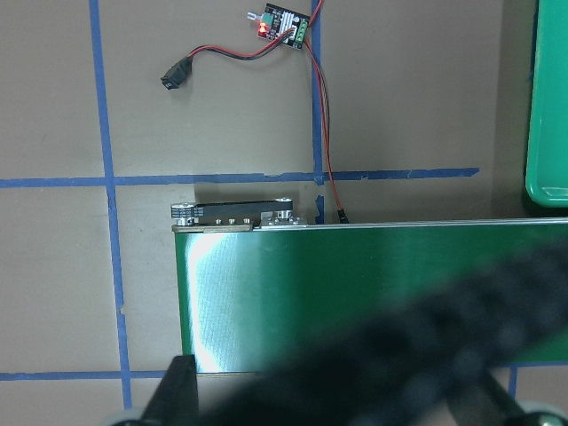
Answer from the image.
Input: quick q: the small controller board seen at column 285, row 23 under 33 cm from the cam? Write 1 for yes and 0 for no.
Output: 0
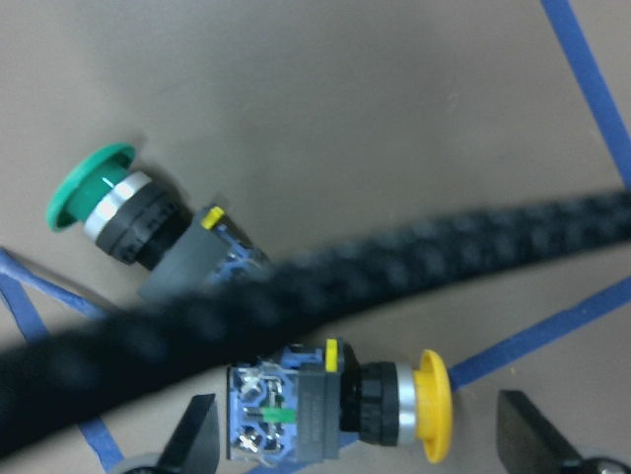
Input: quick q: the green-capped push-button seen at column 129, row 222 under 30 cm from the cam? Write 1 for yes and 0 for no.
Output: 1
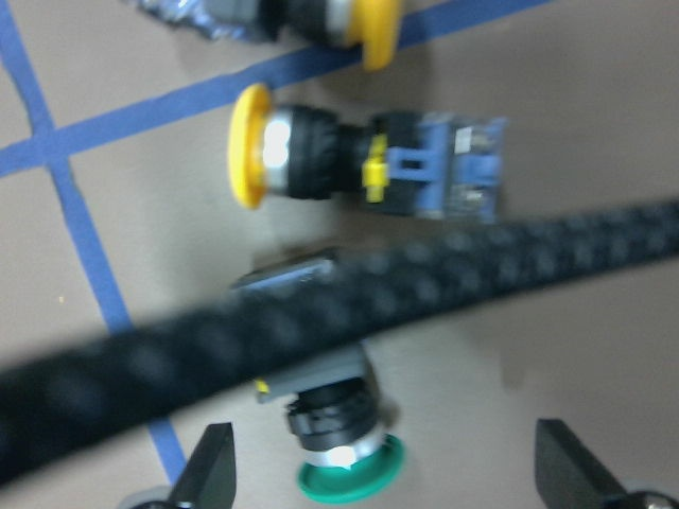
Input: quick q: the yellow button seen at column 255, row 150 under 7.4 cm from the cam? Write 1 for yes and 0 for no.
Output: 0
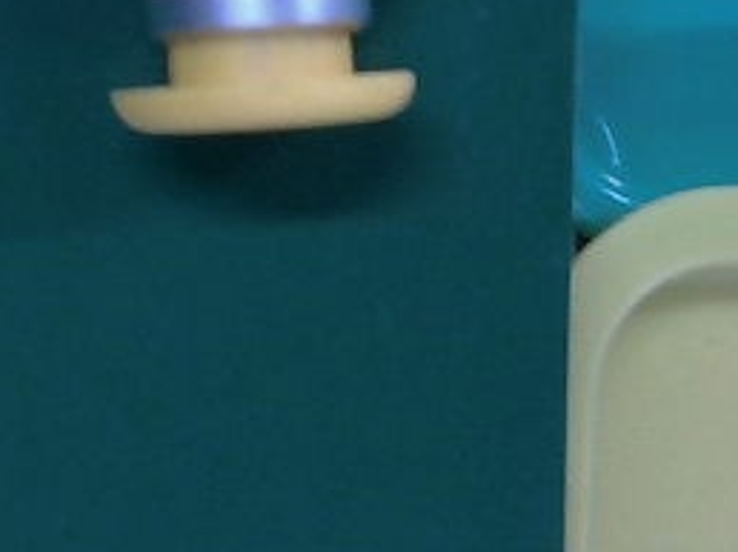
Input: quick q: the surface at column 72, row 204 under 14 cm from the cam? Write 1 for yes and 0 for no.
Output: 0
